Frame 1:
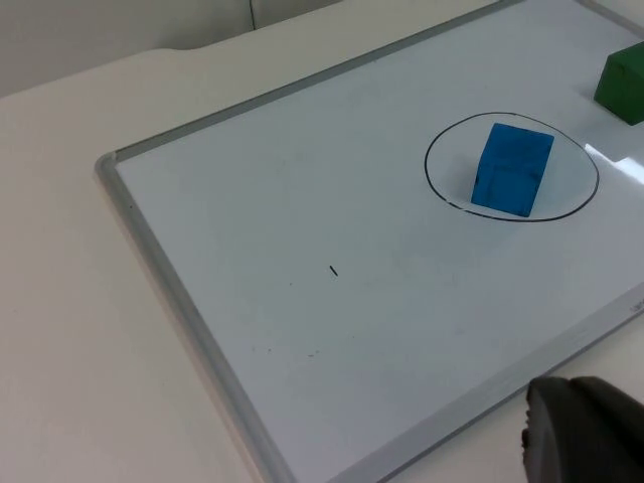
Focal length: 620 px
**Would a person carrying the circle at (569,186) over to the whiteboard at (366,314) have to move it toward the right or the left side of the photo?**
Left.

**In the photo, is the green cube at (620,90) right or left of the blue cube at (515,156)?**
Right.

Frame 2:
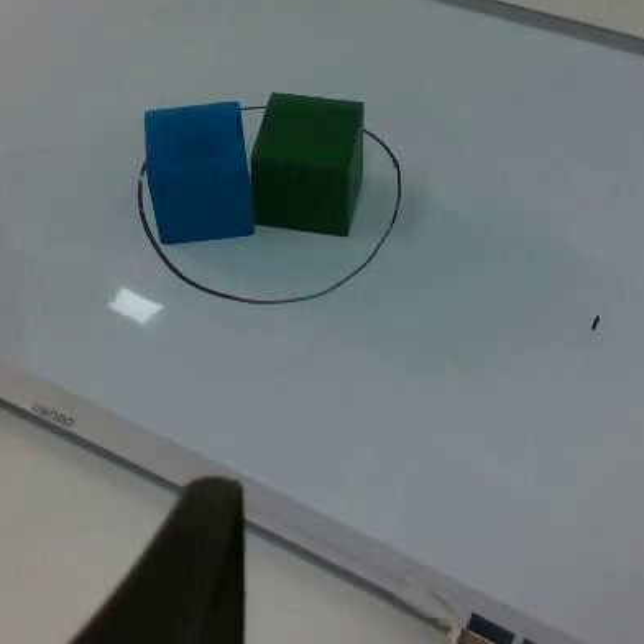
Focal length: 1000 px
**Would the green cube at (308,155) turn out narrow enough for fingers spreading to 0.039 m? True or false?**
False.

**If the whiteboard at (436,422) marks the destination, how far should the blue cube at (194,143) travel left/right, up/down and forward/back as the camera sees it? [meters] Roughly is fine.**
Right: 0.11 m / down: 0.13 m / back: 0.05 m.

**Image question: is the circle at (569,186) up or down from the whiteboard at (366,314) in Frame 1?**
Up.

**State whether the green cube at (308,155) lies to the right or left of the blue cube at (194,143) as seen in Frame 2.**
Right.

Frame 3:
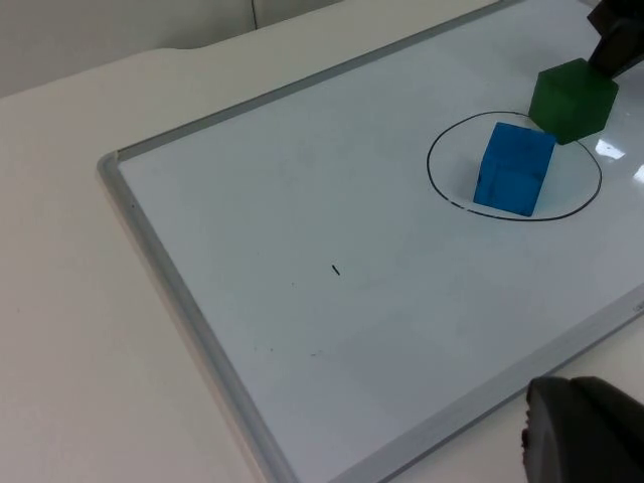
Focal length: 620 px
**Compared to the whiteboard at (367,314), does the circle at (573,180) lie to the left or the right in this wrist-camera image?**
Right.

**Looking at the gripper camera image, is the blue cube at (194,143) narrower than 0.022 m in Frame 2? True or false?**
False.

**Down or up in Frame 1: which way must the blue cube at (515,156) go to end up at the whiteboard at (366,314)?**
Down.

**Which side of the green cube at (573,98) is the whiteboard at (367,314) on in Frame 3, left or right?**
Left.

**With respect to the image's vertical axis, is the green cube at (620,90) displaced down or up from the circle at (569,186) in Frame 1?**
Up.

